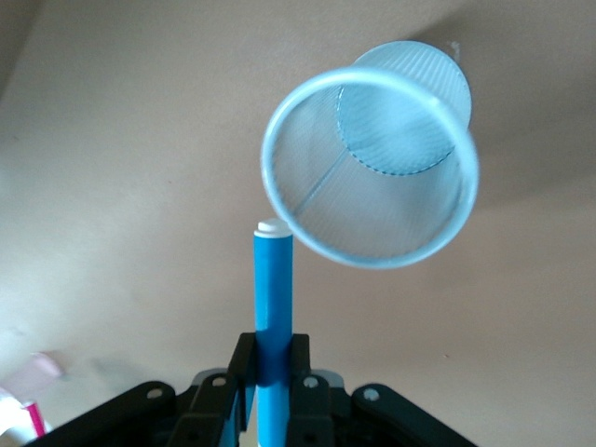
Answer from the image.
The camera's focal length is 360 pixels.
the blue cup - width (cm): 8.5
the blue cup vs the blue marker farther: blue cup
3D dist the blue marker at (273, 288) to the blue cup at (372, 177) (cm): 12.6
